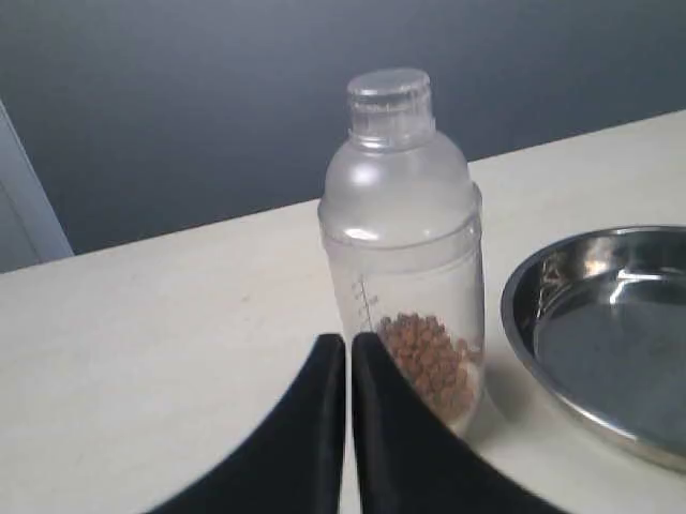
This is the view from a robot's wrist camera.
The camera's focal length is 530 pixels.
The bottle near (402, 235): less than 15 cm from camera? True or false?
false
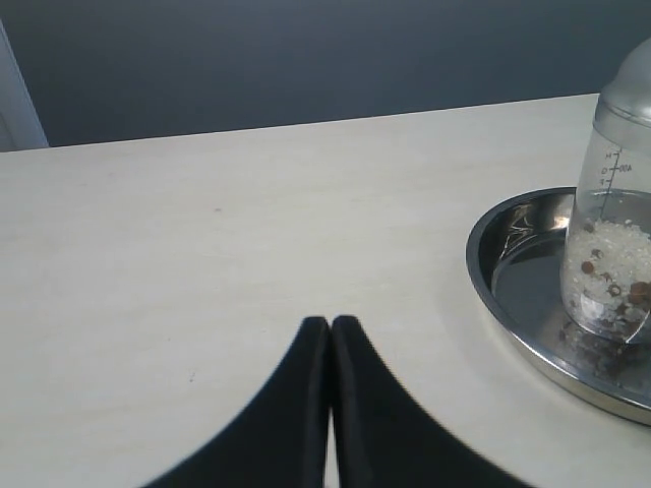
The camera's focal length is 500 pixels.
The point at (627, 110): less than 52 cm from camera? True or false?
true
